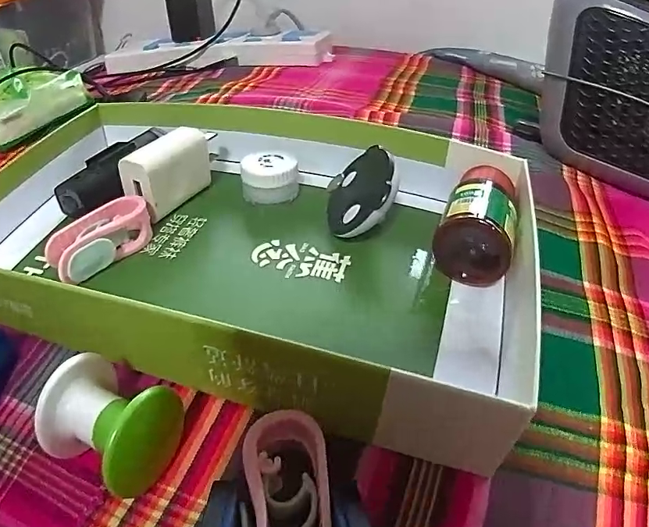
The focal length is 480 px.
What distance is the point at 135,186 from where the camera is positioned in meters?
0.207

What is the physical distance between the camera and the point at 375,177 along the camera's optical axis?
197 millimetres

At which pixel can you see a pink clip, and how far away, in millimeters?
[290,475], 117 millimeters

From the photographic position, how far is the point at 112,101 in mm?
378

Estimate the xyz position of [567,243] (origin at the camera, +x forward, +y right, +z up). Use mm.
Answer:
(221, 121, 15)

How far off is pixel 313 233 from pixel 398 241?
0.037m

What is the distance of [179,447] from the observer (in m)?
0.132

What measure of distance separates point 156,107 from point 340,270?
14.8 centimetres

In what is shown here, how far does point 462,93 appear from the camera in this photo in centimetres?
40.8

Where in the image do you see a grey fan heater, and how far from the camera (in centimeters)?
[634, 86], 23.6 centimeters

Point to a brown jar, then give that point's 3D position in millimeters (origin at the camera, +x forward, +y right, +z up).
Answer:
(482,223), at (172, 58, 17)

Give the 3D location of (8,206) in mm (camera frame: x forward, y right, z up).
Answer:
(209, -160, 38)

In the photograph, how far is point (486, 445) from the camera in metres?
0.115

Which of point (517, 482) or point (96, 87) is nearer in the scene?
point (517, 482)

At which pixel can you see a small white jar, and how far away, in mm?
(270, 175), 215 mm

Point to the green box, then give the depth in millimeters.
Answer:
(204, 336), 123 millimeters

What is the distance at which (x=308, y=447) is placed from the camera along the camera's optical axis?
0.117 m

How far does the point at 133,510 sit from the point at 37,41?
657 mm

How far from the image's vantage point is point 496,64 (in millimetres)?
452

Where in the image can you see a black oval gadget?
[359,203]

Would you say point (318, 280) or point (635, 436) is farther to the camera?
point (318, 280)

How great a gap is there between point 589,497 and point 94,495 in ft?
0.496

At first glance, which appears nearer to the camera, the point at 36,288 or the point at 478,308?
the point at 36,288
